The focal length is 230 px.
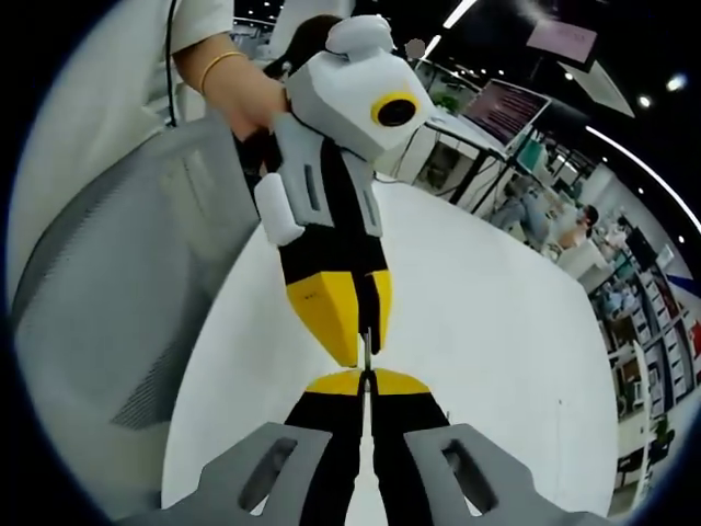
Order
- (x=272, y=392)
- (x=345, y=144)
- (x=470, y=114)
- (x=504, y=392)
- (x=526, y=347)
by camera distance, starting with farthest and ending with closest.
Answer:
(x=470, y=114) > (x=526, y=347) > (x=504, y=392) > (x=272, y=392) > (x=345, y=144)

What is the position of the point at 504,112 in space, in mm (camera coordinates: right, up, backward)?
(429, 467, -484)

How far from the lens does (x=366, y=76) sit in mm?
82

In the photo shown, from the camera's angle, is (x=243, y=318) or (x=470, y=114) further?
(x=470, y=114)

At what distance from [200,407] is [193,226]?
199mm

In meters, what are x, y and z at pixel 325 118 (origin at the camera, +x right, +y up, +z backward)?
(-0.019, 0.077, -0.102)

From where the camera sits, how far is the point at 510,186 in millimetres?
2152

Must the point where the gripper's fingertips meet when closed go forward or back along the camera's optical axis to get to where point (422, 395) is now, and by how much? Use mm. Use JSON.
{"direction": "back", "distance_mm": 47}

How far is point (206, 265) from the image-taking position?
24.6 cm

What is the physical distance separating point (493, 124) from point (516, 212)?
4.951 ft

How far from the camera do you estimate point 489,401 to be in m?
0.236

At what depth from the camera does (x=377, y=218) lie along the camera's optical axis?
5.89 inches

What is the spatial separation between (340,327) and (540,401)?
405 mm

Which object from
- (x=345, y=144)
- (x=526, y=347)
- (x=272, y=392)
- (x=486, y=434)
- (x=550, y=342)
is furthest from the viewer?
(x=550, y=342)

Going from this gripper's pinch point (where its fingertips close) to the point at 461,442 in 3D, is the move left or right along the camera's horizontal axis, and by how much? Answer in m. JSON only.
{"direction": "right", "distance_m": 0.023}

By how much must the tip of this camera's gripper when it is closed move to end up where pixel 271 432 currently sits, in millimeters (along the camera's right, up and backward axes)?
(-30, 14, 75)

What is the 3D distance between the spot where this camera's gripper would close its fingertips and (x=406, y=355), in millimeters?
137

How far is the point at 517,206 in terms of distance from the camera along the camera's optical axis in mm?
1665

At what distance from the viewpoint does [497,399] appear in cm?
24.1

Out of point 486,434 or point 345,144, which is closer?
point 345,144

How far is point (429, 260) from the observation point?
37.0 cm

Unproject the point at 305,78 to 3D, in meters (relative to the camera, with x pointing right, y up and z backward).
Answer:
(-0.029, 0.096, -0.086)

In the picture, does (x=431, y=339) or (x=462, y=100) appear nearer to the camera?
(x=431, y=339)

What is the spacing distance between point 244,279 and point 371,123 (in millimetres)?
208

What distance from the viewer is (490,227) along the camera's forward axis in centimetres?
55.5

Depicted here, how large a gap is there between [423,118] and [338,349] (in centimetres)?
13.5

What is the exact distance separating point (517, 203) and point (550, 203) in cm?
183.5
